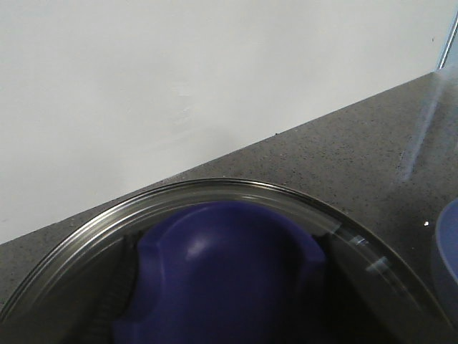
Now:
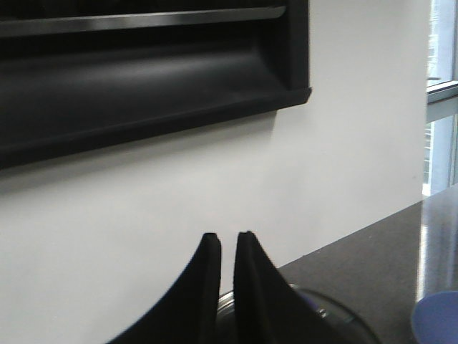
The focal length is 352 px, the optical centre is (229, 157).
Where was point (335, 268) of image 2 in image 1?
[317, 151]
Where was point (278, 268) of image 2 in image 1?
[240, 149]
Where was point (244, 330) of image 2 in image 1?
on the gripper
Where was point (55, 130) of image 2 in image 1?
out of view
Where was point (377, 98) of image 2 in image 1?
out of view
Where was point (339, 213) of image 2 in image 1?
[331, 80]
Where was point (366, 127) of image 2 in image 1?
out of view
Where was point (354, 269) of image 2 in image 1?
[341, 153]
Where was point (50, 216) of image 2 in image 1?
out of view
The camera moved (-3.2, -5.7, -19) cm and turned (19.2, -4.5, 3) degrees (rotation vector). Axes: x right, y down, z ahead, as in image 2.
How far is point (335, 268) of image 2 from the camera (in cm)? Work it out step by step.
In image 1: (317, 151)
Lens distortion: small
Corrected for the turn = (317, 151) rotated by (-19.2, 4.5, -3) degrees = (355, 268)
Shift in x = 355 - 335 = 20 px
Pixels from centre = 355 - 229 = 126 px
Depth = (focal length * move right - pixels from centre * move ahead) / shift = (352 * (-3.2) - 126 * (-19)) / 20 = (-1126.4 - (-2394)) / 20 = 1267.6 / 20 = 63.4 cm
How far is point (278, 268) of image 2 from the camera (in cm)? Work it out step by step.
In image 1: (240, 149)
Lens distortion: small
Corrected for the turn = (240, 149) rotated by (-19.2, 4.5, -3) degrees = (272, 270)
Shift in x = 272 - 278 = -6 px, too small to triangulate
Estimated depth ≈ 63.1 cm
